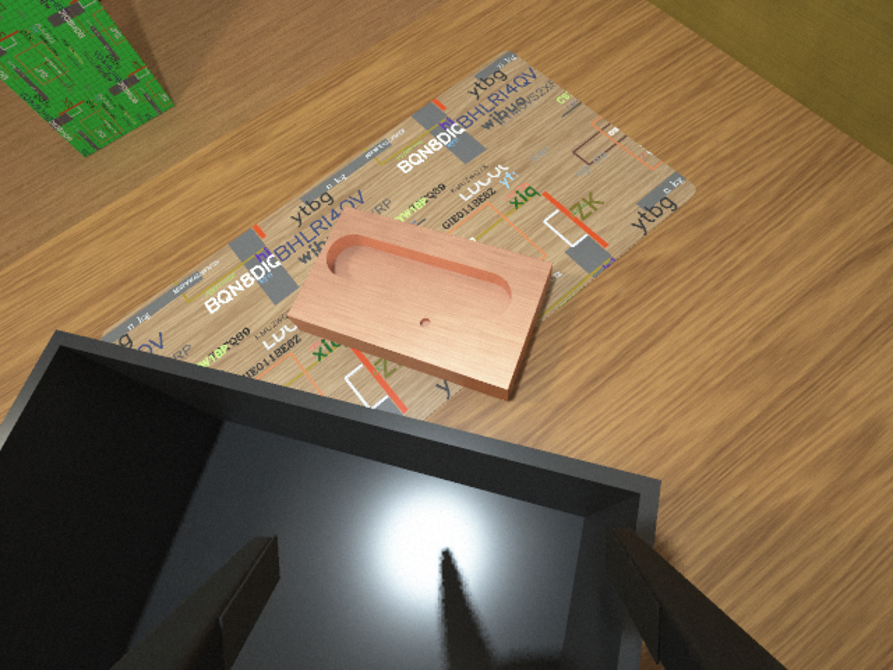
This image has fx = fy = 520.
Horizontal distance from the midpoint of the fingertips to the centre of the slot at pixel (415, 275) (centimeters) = 21
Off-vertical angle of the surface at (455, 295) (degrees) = 90
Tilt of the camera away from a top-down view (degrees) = 23
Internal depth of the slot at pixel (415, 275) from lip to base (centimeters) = 2
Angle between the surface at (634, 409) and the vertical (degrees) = 90
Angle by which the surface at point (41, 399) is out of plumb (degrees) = 0
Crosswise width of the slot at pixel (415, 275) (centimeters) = 4
